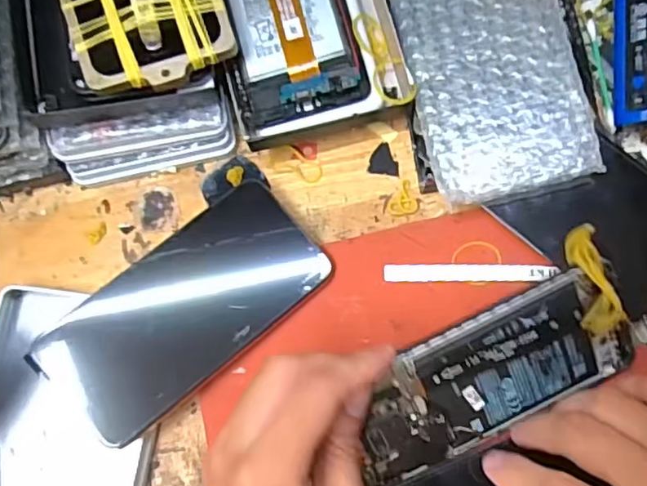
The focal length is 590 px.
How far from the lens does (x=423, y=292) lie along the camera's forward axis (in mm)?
336

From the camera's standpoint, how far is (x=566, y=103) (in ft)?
1.038

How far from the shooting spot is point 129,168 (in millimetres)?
369

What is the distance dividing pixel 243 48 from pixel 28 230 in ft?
0.555

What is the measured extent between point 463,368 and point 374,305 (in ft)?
0.233

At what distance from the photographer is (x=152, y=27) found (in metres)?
0.331

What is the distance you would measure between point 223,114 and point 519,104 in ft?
0.545

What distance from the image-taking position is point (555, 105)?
1.043ft

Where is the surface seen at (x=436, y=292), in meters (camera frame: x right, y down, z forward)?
(0.068, 0.030, 0.335)

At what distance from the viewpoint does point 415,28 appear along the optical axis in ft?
1.159

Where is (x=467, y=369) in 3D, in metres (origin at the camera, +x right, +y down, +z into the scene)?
(0.074, 0.064, 0.285)

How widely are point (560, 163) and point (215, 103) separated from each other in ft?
0.635

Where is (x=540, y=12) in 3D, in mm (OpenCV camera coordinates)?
(124, -128, 332)

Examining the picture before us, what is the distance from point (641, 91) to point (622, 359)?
14.9cm

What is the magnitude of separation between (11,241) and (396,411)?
253 mm

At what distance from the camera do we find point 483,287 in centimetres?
33.1

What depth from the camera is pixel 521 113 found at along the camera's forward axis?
1.058ft

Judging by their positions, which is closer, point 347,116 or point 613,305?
point 613,305

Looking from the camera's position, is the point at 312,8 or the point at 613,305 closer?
the point at 613,305

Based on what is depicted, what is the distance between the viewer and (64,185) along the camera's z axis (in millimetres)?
383
